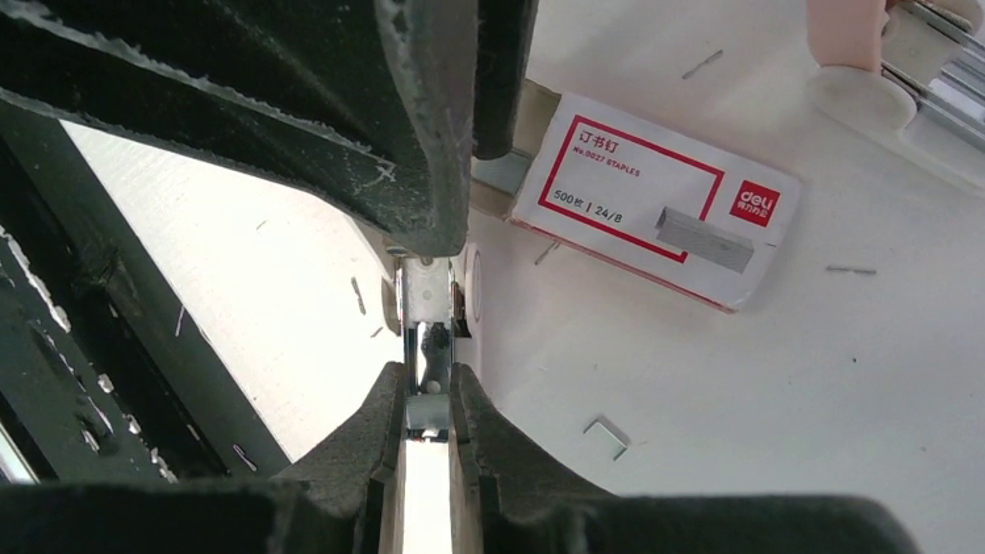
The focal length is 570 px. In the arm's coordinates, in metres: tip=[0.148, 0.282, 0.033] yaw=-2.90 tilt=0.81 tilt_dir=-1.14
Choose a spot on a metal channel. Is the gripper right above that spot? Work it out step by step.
Metal channel: pixel (428, 309)
Spot straight below the gripper: (448, 354)
Error right in the image: about -0.002 m
Error up in the image: about 0.016 m
Image right, in the arm's axes = (cos(yaw), sin(yaw)) = (cos(-2.90), sin(-2.90)) = (-0.971, -0.239)
Image up, in the arm's axes = (-sin(yaw), cos(yaw)) = (0.239, -0.971)
Move = error right * image right + error up * image up = -0.002 * (-0.971, -0.239) + 0.016 * (0.239, -0.971) = (0.006, -0.015) m
New position = tip + move = (0.148, 0.282) + (0.006, -0.015) = (0.154, 0.267) m
Distance to move = sqrt(0.006^2 + (-0.015)^2) = 0.016 m
Lined up (within 0.02 m)? 0.016 < 0.02, so yes
